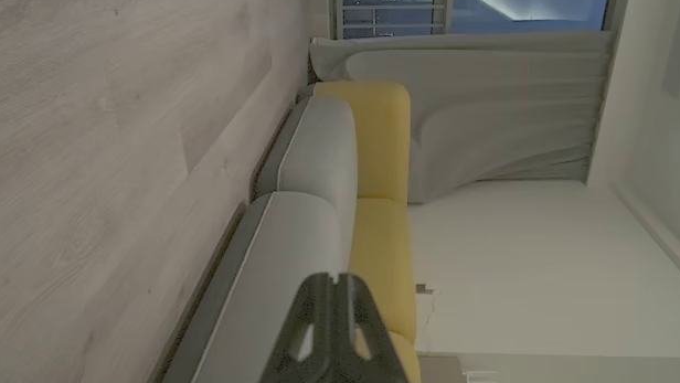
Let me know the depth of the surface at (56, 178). That's 0.83 m.
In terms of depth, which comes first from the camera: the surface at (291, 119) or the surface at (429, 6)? Pretty sure it's the surface at (291, 119).
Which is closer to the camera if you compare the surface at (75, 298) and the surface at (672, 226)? The surface at (75, 298), by the look of it.
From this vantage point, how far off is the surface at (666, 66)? 3.68 m, roughly.
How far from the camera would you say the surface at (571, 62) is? I'd estimate 3.69 m.
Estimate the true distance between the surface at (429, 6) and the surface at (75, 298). Roughly 3.41 m in a straight line.
